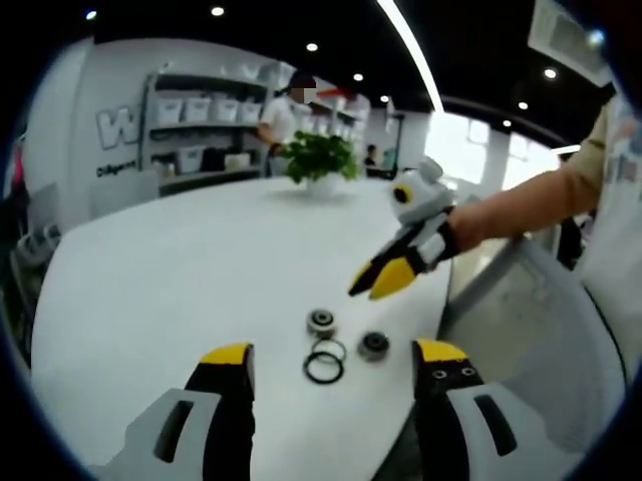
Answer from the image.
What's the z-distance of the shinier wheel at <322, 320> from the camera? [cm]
27.4 centimetres
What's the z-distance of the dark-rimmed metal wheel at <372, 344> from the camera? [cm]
24.0 centimetres
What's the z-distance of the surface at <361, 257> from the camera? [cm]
48.6 centimetres
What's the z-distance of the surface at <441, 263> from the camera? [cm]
49.7 centimetres
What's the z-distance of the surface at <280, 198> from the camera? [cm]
88.7 centimetres
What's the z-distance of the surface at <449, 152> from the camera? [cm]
404.4 centimetres
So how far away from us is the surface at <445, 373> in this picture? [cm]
7.0 centimetres
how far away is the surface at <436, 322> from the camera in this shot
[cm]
30.5 centimetres
